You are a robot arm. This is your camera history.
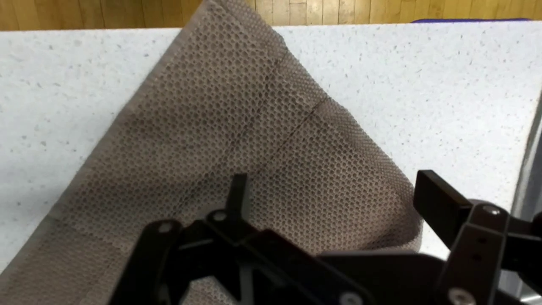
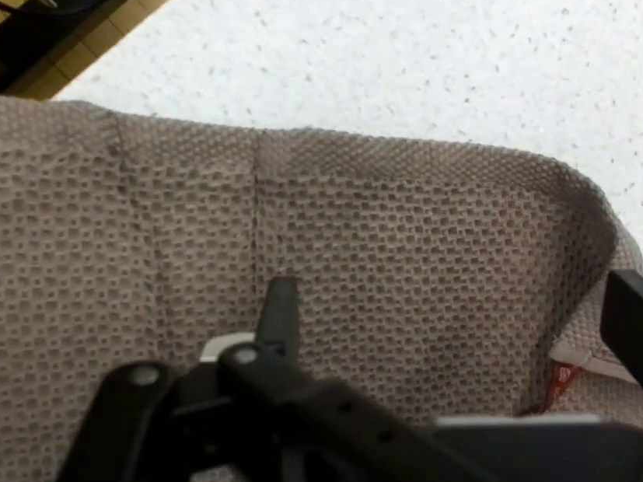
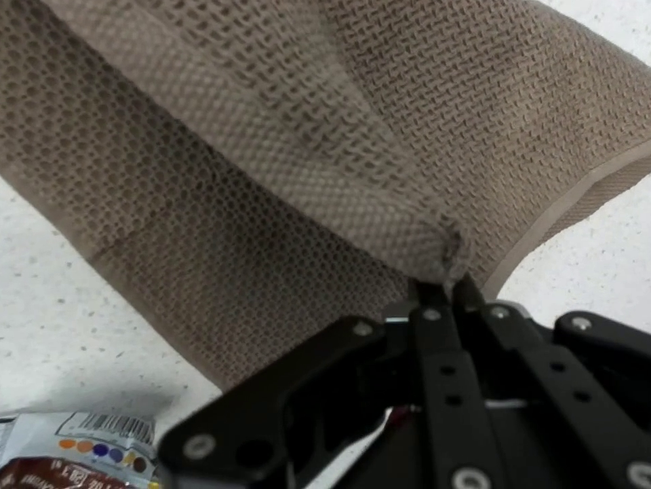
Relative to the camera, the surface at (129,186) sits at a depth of 21.0 cm.
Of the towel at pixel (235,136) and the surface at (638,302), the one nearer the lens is the towel at pixel (235,136).
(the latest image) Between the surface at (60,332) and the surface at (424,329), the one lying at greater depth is the surface at (60,332).
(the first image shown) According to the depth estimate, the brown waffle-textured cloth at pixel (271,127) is 24.6 cm from the camera.
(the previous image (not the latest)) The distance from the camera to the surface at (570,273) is 25.2 cm.
